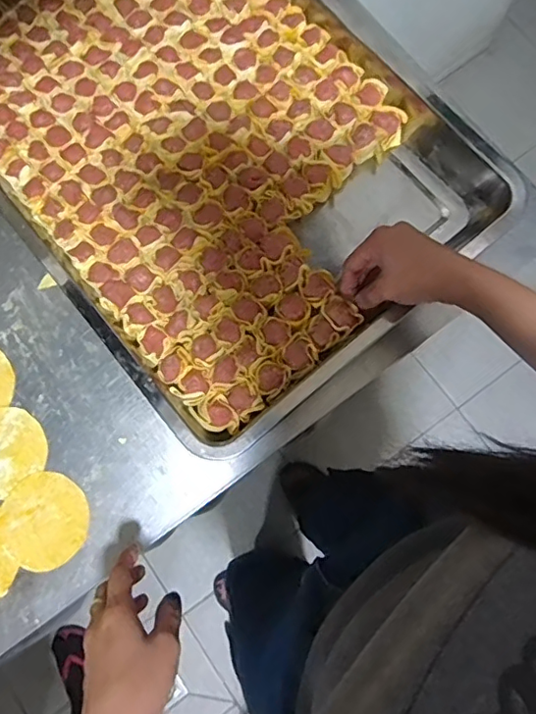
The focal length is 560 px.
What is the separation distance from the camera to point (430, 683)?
0.21 metres

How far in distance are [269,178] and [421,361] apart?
0.92 metres

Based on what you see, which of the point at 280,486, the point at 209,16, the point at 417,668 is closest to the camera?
the point at 417,668

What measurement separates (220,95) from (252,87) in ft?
0.11

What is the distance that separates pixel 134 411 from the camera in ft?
1.72

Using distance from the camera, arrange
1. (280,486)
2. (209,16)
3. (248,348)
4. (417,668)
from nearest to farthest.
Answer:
(417,668), (248,348), (209,16), (280,486)

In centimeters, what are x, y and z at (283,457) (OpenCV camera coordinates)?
(3.1, 23.4, 132.4)

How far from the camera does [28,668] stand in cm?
123.4

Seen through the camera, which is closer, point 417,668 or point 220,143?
point 417,668

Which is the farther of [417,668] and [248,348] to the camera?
[248,348]

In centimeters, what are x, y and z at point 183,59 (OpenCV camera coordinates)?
(-8.8, -30.6, 55.4)

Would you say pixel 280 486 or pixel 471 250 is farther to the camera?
pixel 280 486

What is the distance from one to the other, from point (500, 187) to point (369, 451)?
905 mm

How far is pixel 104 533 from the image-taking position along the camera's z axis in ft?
1.65

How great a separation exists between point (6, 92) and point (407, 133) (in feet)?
1.35

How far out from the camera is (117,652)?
1.200ft

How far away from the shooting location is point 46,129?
534 millimetres

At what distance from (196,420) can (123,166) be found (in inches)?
10.22

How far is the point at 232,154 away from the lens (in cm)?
53.6

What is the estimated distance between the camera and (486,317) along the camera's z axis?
0.44 meters

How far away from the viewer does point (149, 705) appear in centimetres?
34.3

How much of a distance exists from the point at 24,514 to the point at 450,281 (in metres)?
0.42

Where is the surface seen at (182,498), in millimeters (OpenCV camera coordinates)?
(-82, 132, 522)
